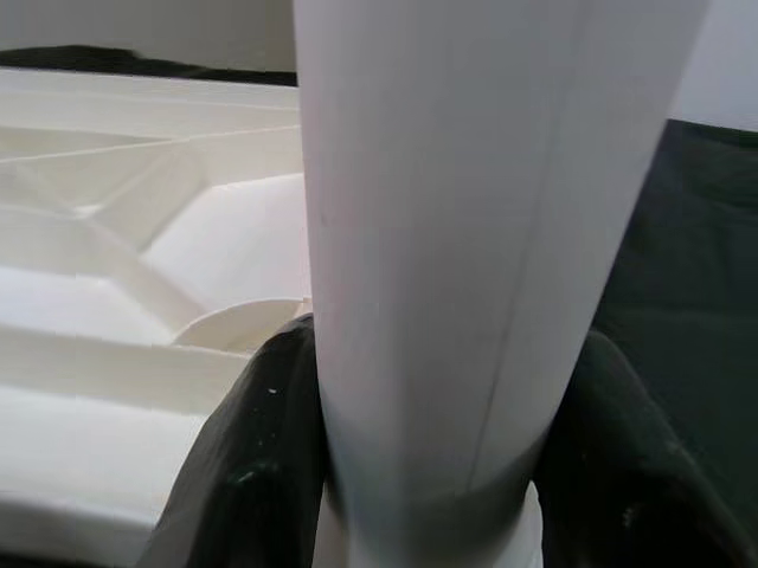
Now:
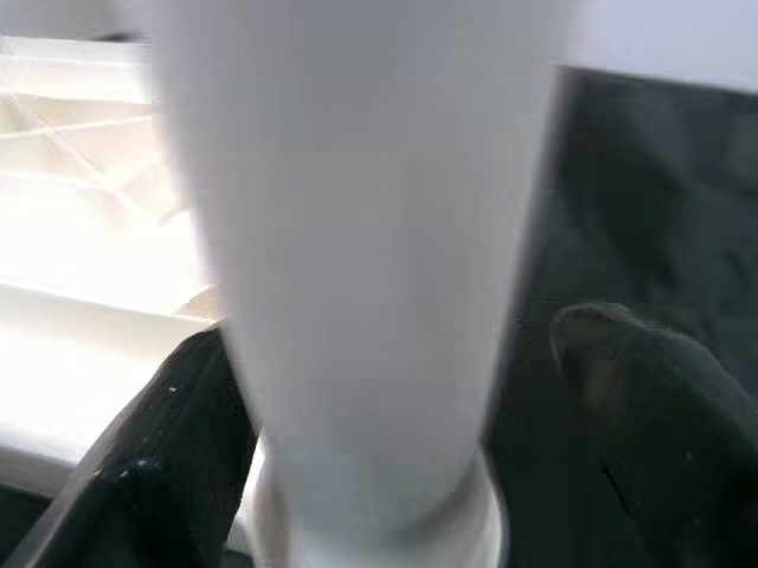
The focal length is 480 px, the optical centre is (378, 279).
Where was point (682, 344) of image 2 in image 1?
on the gripper
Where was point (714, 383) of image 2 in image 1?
on the gripper
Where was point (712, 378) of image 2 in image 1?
on the gripper
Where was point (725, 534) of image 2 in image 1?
on the gripper
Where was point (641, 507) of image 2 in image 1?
on the gripper
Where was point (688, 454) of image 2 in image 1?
on the gripper
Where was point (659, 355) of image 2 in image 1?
on the gripper
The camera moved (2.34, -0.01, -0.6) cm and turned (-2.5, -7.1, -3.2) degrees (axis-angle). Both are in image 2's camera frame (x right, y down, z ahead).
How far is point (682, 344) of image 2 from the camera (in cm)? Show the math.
Same point in image 1: it moves with the camera, so can't triangulate
Estimated depth ≈ 6.8 cm
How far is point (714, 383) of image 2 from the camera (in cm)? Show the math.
Same point in image 1: it moves with the camera, so can't triangulate
Estimated depth ≈ 6.3 cm
